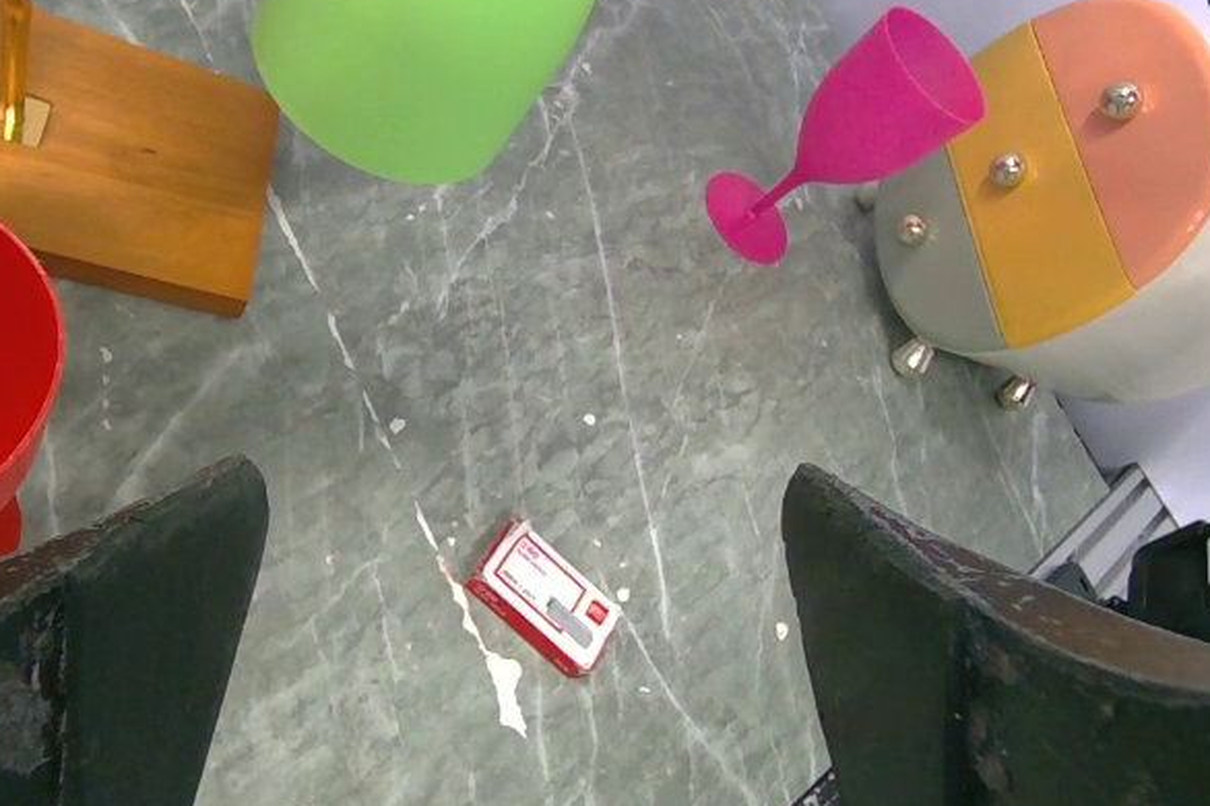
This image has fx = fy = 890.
Before I do anything, I need to know how wide the small red box is. I need it in millimeters. Roughly is fine. Leave out the unit. -> 38
At what distance from the camera does the small red box appear, in millimeters? Roughly is fine. Leave out the unit. -> 407
what length is the small red box
I need it in millimeters. Roughly is fine. Leave out the unit. -> 71
